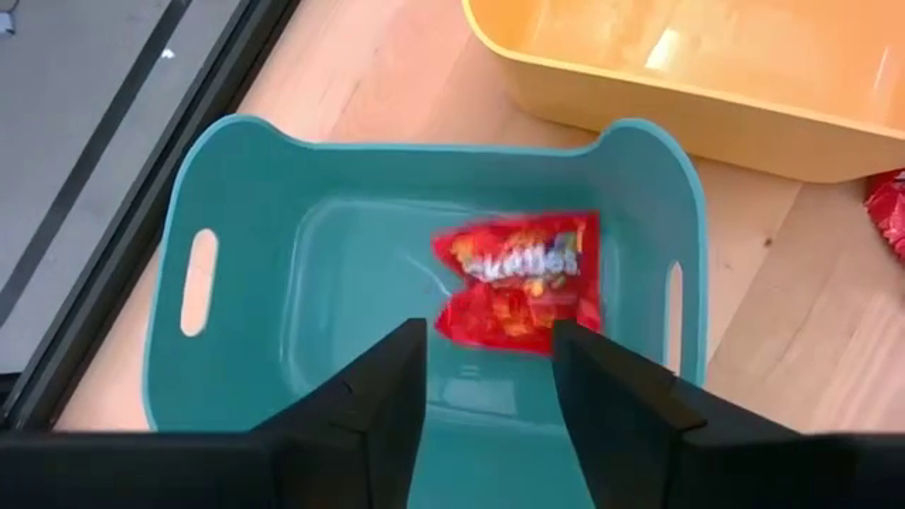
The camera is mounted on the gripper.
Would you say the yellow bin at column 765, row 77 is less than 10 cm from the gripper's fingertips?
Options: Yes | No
No
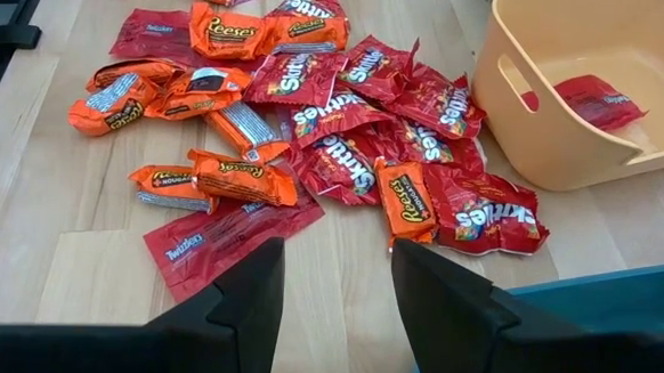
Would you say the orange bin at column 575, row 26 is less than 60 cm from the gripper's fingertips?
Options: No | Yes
Yes
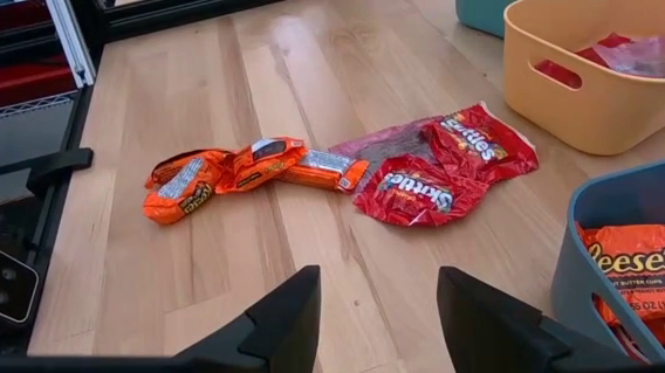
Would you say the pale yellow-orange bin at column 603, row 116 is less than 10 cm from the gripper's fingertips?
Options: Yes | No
No
